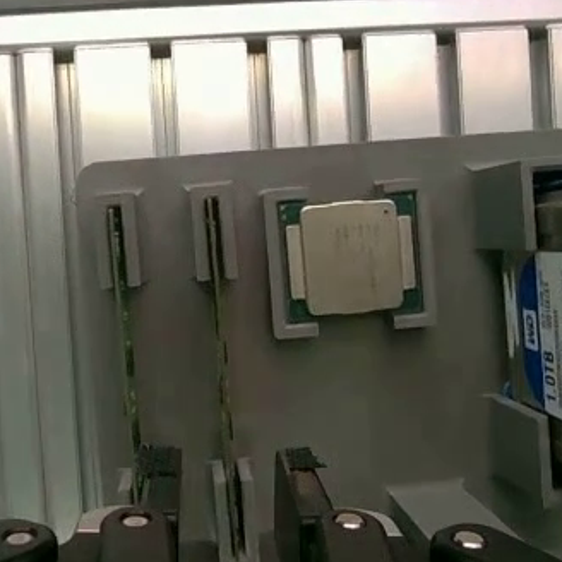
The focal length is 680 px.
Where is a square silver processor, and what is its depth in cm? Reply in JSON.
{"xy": [348, 239], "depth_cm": 26.0}
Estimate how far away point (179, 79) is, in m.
0.278
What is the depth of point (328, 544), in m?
0.103
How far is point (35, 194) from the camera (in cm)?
27.9
